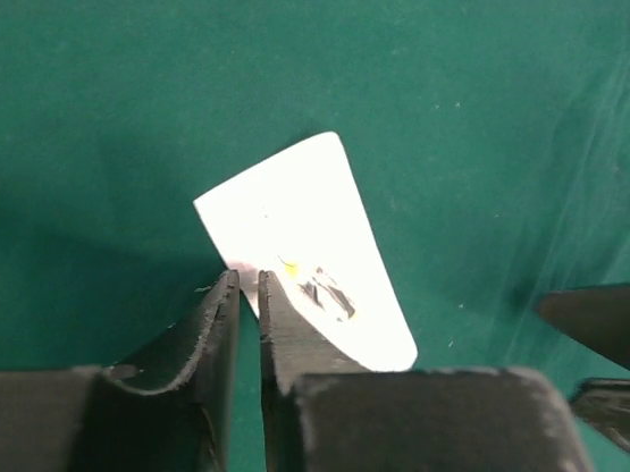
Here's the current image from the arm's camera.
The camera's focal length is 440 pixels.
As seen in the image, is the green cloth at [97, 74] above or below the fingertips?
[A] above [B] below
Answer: A
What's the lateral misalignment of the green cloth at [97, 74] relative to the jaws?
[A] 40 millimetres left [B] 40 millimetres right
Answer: A
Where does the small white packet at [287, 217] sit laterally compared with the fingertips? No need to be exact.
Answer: 13 millimetres right
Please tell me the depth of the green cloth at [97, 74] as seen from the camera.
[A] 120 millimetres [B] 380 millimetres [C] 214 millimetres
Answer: A
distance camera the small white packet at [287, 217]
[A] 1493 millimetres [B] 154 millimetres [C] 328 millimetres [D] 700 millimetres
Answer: B
